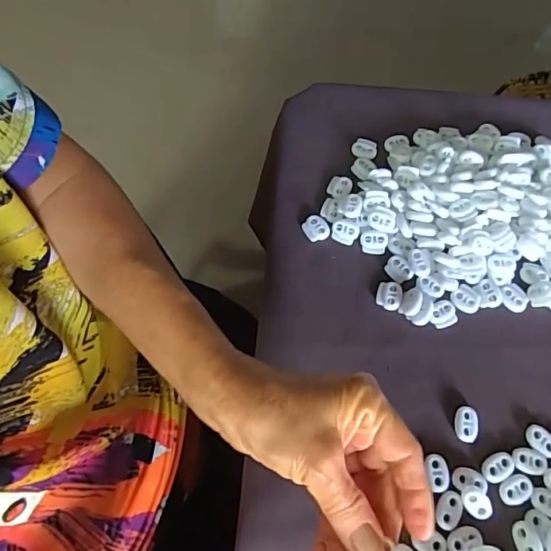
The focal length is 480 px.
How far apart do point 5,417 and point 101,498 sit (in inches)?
3.25

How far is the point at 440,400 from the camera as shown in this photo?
343 millimetres

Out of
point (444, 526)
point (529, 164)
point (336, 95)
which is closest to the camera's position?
point (444, 526)

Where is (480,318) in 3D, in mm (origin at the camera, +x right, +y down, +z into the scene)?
(157, 32, 362)

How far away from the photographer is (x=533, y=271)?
0.37 metres

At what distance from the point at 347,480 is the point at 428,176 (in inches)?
9.69

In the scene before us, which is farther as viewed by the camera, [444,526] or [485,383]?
[485,383]

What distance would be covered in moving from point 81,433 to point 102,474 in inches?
1.18

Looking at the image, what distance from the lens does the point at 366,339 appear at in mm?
368

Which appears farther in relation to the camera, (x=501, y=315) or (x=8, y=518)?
(x=501, y=315)

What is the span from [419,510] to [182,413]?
202 millimetres

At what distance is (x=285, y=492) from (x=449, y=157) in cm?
28.3

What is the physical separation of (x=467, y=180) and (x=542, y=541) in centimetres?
25.4

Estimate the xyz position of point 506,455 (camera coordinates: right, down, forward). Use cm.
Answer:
(15.5, 12.0, 32.5)

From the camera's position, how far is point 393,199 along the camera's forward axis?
38.6 cm

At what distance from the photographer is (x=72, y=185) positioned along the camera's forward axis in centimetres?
31.1

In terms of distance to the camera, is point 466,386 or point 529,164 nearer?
point 466,386

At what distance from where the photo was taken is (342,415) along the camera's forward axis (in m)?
0.25

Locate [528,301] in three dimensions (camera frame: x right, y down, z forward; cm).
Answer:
(19.6, 2.0, 36.2)

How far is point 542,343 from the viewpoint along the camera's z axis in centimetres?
35.4

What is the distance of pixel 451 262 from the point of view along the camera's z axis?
36.7 cm

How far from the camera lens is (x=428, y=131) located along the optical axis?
0.42m

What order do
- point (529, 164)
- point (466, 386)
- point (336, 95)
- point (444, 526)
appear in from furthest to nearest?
point (336, 95) > point (529, 164) > point (466, 386) > point (444, 526)
